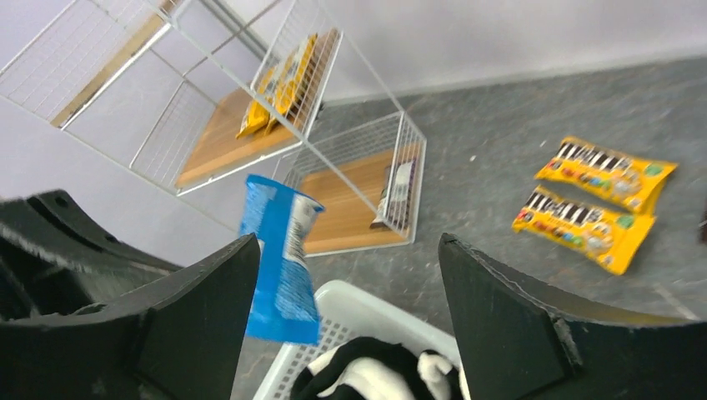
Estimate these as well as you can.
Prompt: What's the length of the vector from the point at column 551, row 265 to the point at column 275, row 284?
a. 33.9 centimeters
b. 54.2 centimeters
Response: a

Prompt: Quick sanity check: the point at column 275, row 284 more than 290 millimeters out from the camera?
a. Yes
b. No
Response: b

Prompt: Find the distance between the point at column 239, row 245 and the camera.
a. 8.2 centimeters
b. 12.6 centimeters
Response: b

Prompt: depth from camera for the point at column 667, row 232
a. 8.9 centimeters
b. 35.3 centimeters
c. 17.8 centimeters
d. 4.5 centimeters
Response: b

